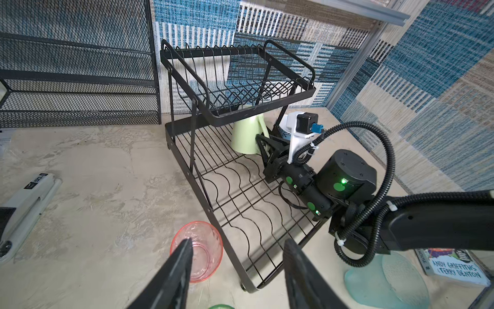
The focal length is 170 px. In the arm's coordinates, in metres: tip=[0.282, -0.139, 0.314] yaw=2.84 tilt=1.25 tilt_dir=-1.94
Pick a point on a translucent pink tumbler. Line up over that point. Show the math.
Translucent pink tumbler: at (205, 249)
Where the gripper would land: (201, 305)
Gap right in the picture ≈ -0.005 m, ignoring height (the point only appears right of the landing spot because of the viewpoint)
Gap up in the picture ≈ 0.084 m
Picture right, in the arm's axes = (cos(yaw), sin(yaw)) = (cos(2.84), sin(2.84)) = (-0.955, 0.297)
Picture up, in the arm's axes = (-sin(yaw), cos(yaw)) = (-0.297, -0.955)
Move = gap right · picture right + gap up · picture up = -0.005 · (-0.955, 0.297) + 0.084 · (-0.297, -0.955) = (-0.020, -0.082) m
Goal = tip + move = (0.282, -0.139) + (-0.020, -0.082) = (0.262, -0.221) m
Distance to move = √((-0.020)² + (-0.082)²) = 0.084 m
Already lined up (within 0.02 m)? 0.084 ≥ 0.02, so no
